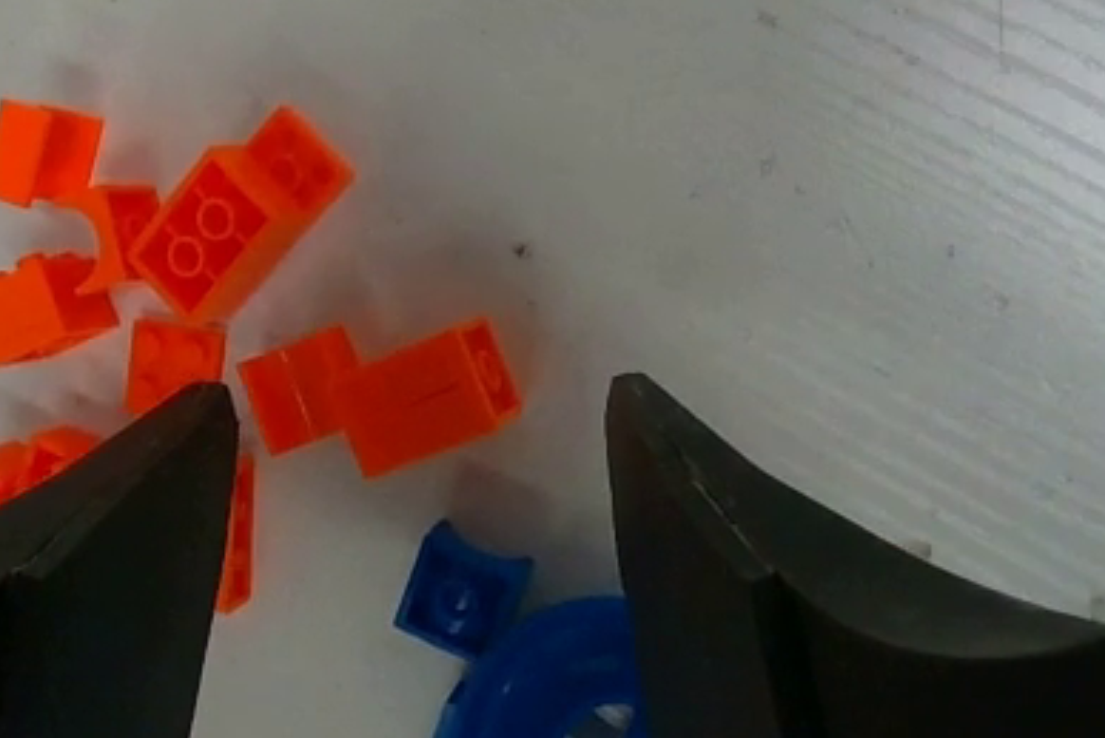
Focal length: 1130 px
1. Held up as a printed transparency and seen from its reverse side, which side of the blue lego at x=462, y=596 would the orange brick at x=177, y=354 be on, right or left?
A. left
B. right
B
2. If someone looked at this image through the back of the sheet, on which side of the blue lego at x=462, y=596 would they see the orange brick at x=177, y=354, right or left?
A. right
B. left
A
